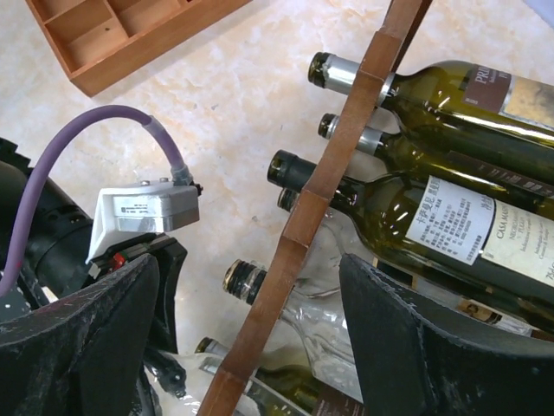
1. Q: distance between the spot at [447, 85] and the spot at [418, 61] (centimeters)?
22.8 centimeters
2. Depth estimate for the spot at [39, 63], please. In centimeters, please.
50.3 centimeters
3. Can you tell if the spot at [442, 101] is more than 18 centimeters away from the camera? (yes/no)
Yes
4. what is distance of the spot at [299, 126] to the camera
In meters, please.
0.471 meters
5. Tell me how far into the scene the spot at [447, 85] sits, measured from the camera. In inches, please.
11.0 inches
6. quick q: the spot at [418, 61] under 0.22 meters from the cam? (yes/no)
No
